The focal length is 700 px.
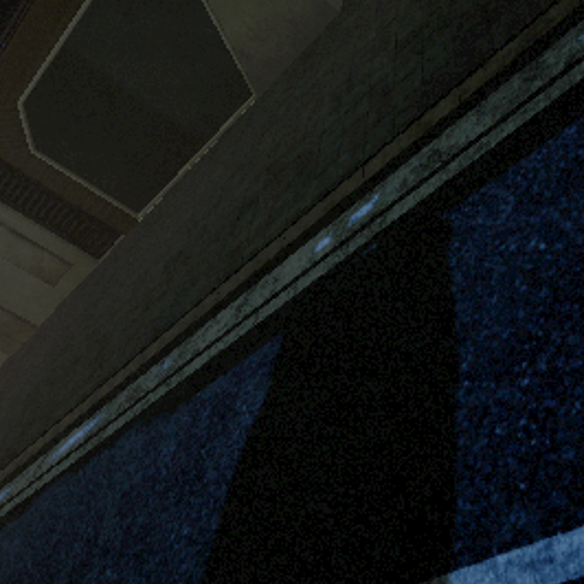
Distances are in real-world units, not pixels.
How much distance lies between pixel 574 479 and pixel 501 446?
47 cm

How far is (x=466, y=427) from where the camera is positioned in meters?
4.00

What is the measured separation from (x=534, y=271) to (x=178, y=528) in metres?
3.68

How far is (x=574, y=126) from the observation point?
14.4 feet

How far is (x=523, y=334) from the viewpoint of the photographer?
395 centimetres

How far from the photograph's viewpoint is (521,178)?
4.61 metres

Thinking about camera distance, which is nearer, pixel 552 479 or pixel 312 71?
pixel 552 479

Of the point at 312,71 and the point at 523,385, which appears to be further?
the point at 312,71

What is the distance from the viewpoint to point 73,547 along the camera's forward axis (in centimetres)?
796

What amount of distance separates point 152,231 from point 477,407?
975 cm

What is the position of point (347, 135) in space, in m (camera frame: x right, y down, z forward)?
(0.61, -1.72, 7.43)

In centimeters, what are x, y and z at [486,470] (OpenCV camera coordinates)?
(96, 84, 375)

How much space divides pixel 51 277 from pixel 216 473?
11.2 metres

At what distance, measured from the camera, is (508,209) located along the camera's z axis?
4571 mm

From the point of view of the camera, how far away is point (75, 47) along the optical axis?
11.6 m

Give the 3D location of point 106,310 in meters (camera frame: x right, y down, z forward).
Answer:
(-3.19, 0.22, 12.47)

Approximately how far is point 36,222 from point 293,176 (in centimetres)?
874

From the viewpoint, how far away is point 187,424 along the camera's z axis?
714 centimetres

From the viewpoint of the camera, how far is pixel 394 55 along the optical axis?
7.51 m

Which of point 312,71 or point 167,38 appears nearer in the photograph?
point 312,71

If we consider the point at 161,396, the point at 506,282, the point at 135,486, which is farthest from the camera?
the point at 161,396

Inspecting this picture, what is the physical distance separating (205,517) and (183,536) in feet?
0.96

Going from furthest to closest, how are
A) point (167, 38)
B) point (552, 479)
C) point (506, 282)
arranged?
point (167, 38) → point (506, 282) → point (552, 479)
